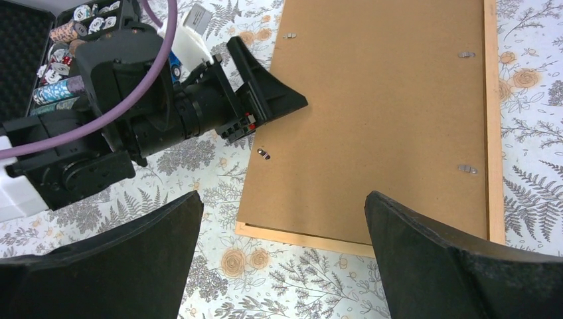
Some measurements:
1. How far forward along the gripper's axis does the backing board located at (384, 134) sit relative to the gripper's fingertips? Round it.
Approx. 0.21 meters.
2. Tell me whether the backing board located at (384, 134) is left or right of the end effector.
Hmm, right.
